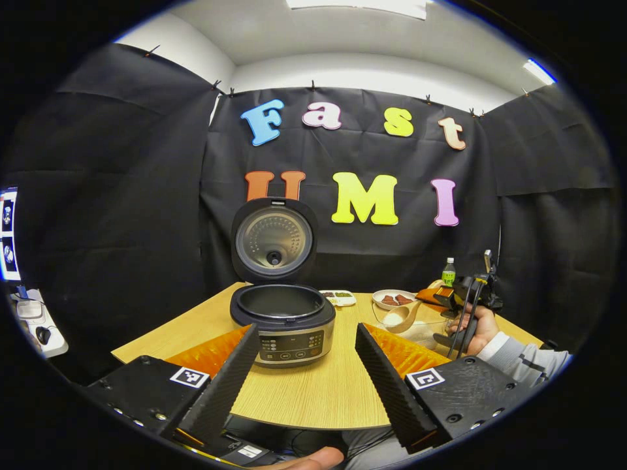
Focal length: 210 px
depth of the point at column 264, row 83 ... 1.04 m.
range to the point at column 319, row 126 ... 1.04 m.
distance camera to the point at column 435, row 335 ... 0.30 m.
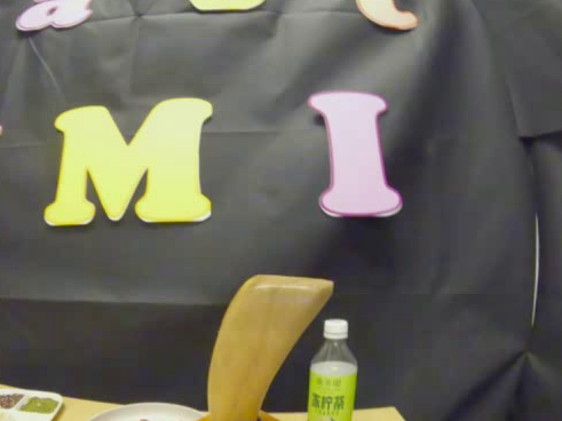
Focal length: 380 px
depth of the point at column 25, row 291 ... 0.60 m.
range to the point at column 318, row 126 ... 0.73 m.
distance camera to the point at column 298, row 100 ... 0.75 m.
